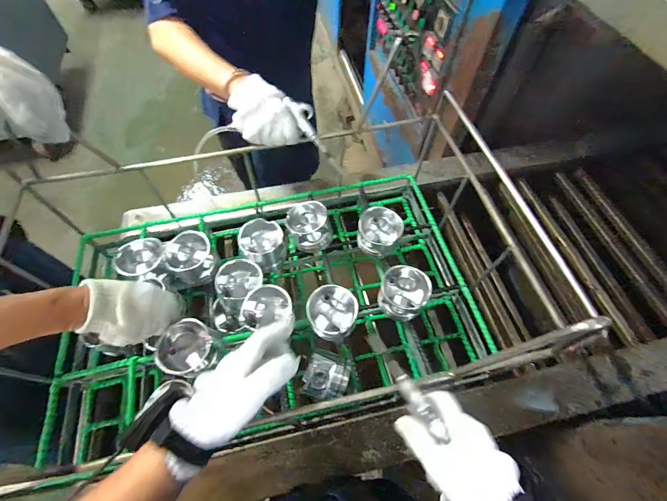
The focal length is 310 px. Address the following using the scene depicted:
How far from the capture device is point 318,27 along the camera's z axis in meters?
2.313

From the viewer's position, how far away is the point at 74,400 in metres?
0.601

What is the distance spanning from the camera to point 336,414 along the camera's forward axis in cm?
61.3

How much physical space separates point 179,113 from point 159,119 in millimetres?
149

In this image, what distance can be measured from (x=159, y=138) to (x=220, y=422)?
229.2 cm

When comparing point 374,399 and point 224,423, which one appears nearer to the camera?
point 224,423

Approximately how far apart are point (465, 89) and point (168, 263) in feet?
2.580

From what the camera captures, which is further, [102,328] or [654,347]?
[654,347]

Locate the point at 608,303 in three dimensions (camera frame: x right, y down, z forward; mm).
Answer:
(662, 126, 755)

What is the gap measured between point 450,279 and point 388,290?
0.179 metres

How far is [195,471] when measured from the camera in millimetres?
313

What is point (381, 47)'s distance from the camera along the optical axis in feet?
4.079

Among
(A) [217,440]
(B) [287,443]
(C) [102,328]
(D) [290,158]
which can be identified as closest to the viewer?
(A) [217,440]

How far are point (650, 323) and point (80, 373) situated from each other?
123.3 cm

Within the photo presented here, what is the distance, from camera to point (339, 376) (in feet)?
1.900

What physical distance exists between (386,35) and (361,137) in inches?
25.06

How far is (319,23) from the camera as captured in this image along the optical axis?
2207mm

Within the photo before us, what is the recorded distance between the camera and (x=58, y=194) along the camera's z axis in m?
1.381

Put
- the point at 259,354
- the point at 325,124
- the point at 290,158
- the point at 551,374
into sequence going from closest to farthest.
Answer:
the point at 259,354, the point at 551,374, the point at 290,158, the point at 325,124

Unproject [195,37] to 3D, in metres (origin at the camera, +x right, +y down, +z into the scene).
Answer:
(-0.291, -0.449, 0.663)

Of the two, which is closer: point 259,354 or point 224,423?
point 224,423

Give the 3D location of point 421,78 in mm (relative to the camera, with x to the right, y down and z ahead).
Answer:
(269, -523, 954)

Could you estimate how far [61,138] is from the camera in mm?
474
